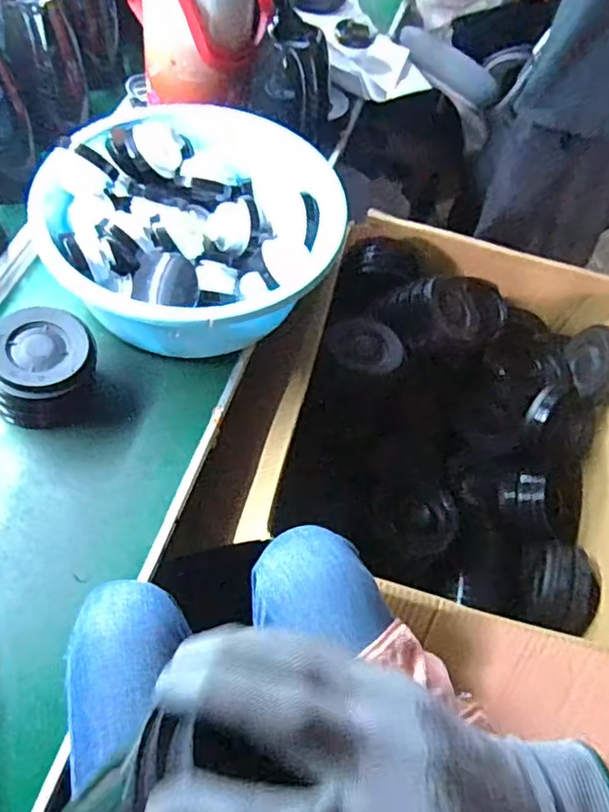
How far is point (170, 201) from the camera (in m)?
0.717
